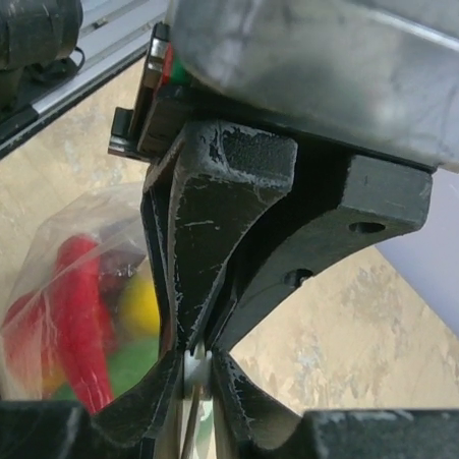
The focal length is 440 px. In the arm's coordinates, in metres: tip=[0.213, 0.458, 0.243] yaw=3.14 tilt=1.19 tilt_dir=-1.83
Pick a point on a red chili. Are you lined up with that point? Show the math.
Red chili: pixel (79, 312)
Going straight down, the gripper lands at: (86, 383)
Offset right in the image ≈ -0.005 m
Offset up in the image ≈ 0.038 m
Image right, in the arm's axes = (cos(yaw), sin(yaw)) = (cos(3.14), sin(3.14)) = (-1.000, 0.002)
Image up, in the arm's axes = (-sin(yaw), cos(yaw)) = (-0.002, -1.000)
Move = offset right × image right + offset up × image up = -0.005 × (-1.000, 0.002) + 0.038 × (-0.002, -1.000) = (0.005, -0.038) m
Target = tip + move = (0.213, 0.458) + (0.005, -0.038) = (0.218, 0.420) m
Distance to move = √(0.005² + (-0.038)²) = 0.038 m
Lined up (within 0.02 m)? 0.038 ≥ 0.02, so no
